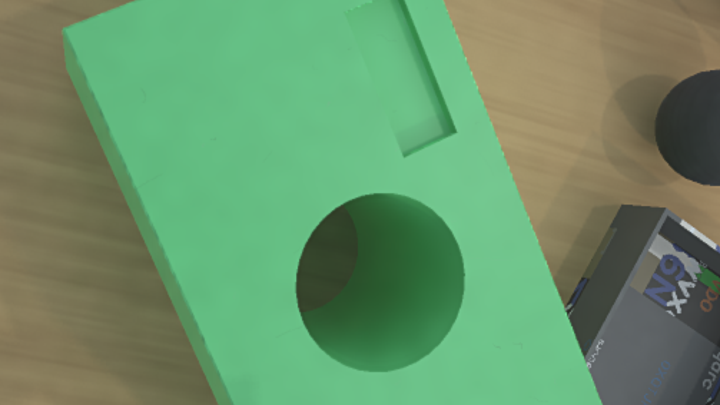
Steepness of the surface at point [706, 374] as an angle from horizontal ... 0 degrees
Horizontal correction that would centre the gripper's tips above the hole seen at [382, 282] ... 3.8 cm
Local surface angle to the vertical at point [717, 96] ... 40 degrees
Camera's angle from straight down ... 19 degrees
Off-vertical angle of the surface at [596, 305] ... 0 degrees
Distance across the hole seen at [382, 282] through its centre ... 4.2 cm
